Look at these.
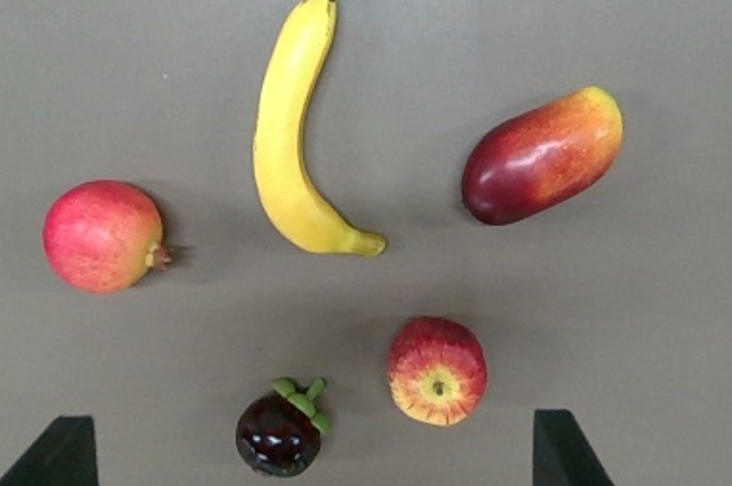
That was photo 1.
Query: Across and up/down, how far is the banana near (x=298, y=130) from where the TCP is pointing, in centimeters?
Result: Left: 3.7cm, then up: 4.5cm
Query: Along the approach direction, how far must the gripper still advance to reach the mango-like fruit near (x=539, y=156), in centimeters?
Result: ~31.7cm
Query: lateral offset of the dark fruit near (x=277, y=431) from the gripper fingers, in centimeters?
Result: Left: 5.2cm
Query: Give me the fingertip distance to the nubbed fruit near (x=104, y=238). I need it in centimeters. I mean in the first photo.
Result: ~35.9cm
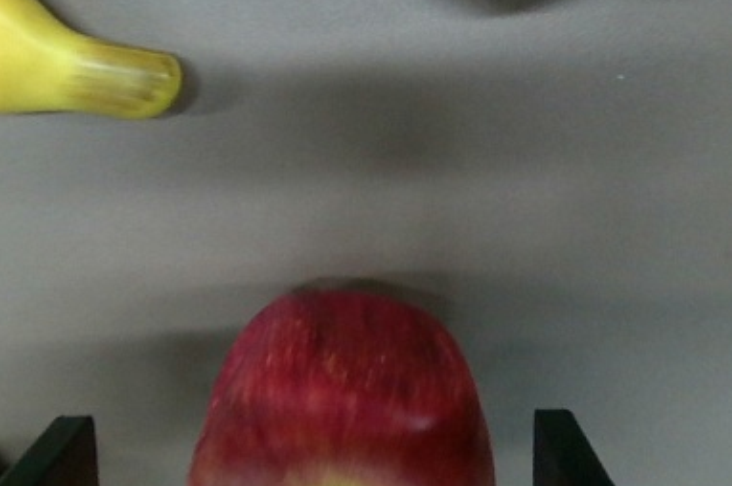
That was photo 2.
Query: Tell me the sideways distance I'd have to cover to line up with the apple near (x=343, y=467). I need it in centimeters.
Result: Right: 0.6cm
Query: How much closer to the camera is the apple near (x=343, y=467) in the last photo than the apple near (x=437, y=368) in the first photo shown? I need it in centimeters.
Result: 35.2cm
